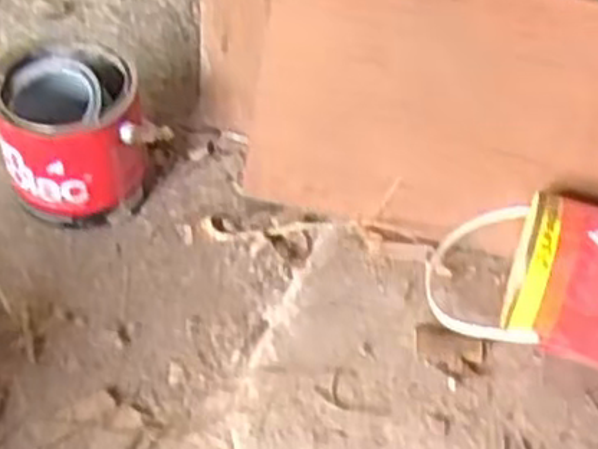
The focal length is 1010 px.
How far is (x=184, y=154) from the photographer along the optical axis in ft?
3.94

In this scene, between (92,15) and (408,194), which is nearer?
(408,194)

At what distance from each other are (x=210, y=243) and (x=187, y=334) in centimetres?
11.5

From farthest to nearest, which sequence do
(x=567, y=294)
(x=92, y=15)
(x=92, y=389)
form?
(x=92, y=15) → (x=92, y=389) → (x=567, y=294)

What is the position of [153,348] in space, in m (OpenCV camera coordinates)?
(-0.147, 0.125, 1.034)

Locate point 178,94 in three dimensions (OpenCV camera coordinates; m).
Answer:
(-0.157, -0.171, 1.324)

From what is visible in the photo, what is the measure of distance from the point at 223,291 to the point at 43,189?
0.22 metres

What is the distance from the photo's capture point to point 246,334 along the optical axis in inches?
41.27

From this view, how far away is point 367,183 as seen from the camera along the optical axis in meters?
1.07

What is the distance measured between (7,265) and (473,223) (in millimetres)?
492

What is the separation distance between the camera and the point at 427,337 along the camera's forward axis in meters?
1.02

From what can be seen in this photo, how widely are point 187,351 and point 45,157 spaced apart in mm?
241

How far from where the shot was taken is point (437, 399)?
0.98m

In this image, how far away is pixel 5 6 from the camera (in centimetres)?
134.1

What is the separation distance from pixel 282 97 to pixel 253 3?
0.365 feet

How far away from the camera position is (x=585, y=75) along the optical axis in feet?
3.29

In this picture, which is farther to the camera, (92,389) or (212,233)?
(212,233)

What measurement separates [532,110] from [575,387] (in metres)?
0.28

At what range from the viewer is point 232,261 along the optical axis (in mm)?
1113

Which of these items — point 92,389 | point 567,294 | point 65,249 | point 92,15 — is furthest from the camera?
point 92,15

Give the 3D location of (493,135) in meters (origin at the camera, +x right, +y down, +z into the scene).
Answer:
(0.203, -0.092, 1.038)

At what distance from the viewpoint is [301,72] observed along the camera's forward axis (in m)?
1.03

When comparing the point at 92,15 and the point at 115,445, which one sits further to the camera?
the point at 92,15
